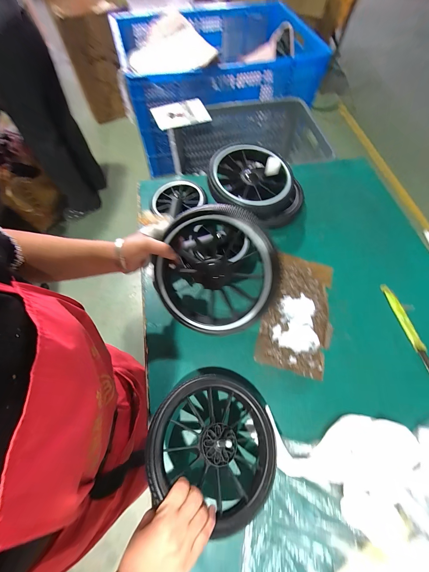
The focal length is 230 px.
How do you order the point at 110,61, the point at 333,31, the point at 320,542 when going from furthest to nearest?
the point at 333,31 → the point at 110,61 → the point at 320,542

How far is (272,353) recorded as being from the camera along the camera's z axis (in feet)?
1.690

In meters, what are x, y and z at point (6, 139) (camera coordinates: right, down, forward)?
(-1.243, -0.873, 1.349)

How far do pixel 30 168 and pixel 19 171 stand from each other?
6.1 cm

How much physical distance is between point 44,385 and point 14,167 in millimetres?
1788

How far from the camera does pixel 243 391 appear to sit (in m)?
0.450

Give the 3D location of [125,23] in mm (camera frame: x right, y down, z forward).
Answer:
(-452, -1341, 1152)

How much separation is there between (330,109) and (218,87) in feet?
5.003

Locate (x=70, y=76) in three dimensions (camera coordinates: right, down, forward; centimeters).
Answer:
(-101.8, -148.0, 159.2)

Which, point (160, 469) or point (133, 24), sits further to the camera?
point (133, 24)

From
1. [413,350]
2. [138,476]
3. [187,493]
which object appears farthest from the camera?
[413,350]

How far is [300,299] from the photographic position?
557 mm

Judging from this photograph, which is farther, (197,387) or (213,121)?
(213,121)

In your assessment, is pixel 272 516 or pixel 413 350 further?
pixel 413 350

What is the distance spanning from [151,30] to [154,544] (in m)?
1.863

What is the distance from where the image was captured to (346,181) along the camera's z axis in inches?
28.10

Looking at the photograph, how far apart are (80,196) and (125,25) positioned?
89.6 cm

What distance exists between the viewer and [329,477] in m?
0.406

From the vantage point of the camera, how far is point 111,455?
361 millimetres

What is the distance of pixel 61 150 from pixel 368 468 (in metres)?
1.668

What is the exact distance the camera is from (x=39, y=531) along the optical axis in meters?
0.176

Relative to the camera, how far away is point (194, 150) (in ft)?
3.414

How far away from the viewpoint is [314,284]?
0.585m
